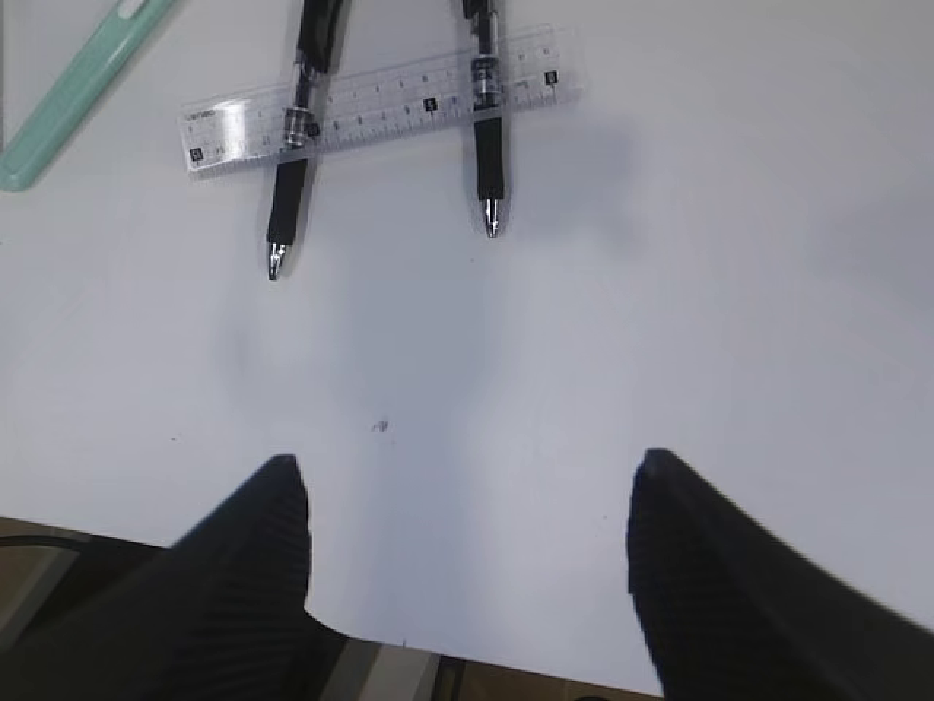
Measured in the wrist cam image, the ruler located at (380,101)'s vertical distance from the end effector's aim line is 34 mm up.
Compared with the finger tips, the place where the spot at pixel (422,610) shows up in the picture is lower.
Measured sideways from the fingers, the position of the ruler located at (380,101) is 30 mm left.
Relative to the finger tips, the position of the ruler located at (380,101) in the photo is higher.
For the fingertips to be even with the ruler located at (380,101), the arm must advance 209 mm.
